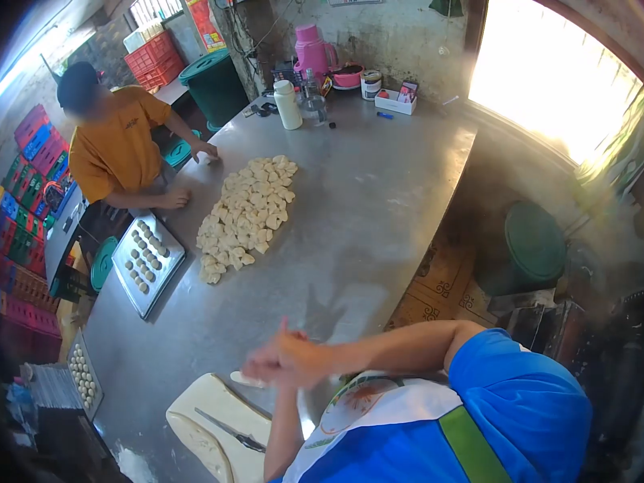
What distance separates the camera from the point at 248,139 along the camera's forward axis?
1128mm

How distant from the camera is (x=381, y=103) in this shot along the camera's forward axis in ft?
3.359

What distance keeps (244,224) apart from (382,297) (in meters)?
0.495

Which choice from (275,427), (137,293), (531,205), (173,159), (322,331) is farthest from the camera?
(173,159)

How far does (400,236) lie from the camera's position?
2.553 feet

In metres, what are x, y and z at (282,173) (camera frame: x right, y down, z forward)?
(-0.150, -0.256, 0.901)

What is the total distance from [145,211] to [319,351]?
3.692 feet

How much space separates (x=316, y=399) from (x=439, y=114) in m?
1.283

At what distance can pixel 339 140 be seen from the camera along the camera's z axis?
100.4cm

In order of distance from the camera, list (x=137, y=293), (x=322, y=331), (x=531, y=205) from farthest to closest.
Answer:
(x=531, y=205) > (x=137, y=293) > (x=322, y=331)

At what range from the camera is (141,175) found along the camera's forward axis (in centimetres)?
92.4

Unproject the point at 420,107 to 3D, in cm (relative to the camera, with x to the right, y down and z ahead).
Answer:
(46.6, -65.9, 100.8)

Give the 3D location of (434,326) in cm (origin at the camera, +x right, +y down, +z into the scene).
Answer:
(17.7, 13.5, 34.8)

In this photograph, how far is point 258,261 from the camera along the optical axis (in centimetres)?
81.2

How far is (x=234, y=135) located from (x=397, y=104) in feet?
2.736

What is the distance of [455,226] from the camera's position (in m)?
1.355

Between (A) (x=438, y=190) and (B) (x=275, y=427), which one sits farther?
(A) (x=438, y=190)

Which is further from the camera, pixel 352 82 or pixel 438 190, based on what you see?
pixel 352 82

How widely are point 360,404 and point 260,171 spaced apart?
789 millimetres

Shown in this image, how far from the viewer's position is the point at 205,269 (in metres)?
0.772

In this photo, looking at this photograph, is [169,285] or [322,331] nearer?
[322,331]

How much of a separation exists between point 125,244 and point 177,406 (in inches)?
30.62

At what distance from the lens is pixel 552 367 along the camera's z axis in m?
0.137
